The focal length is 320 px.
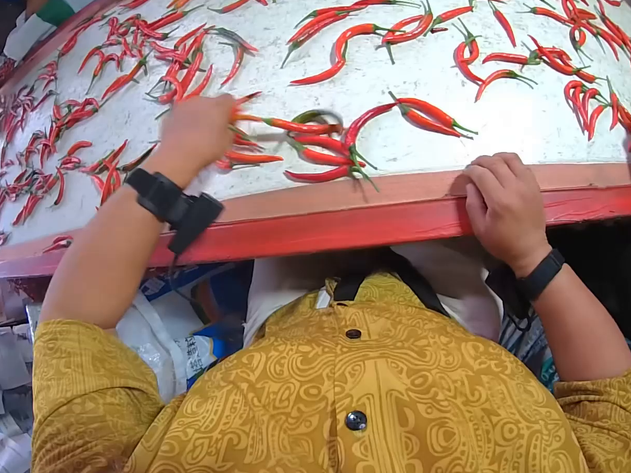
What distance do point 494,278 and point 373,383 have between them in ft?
0.785

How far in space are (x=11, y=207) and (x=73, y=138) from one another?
11.41 inches

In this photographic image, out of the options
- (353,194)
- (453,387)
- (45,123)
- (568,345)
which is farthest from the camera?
(45,123)

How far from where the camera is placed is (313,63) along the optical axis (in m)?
0.389

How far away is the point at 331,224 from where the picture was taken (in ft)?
1.177

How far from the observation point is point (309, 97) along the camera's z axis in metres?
0.387

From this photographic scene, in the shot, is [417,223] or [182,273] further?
[182,273]

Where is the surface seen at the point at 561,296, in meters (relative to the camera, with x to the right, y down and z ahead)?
(0.252, 0.058, 0.251)

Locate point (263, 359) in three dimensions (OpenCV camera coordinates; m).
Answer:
(-0.036, 0.087, 0.213)

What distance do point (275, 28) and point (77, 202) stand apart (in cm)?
44.4

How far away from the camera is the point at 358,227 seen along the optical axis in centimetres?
35.0

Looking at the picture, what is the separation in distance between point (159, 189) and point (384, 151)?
253 millimetres

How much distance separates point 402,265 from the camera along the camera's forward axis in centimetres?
45.9

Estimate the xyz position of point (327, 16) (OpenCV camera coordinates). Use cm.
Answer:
(2.5, -31.7, 38.4)

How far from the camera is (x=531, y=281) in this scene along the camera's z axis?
0.288m

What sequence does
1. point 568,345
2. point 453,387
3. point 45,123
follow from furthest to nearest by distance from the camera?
point 45,123, point 568,345, point 453,387

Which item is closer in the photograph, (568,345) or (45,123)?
(568,345)

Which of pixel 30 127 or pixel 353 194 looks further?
pixel 30 127

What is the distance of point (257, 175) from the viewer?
391 mm

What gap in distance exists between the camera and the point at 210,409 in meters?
0.179

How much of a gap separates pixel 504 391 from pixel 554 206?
0.882ft

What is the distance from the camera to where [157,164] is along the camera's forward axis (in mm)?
295

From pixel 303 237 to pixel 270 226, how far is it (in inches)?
1.67
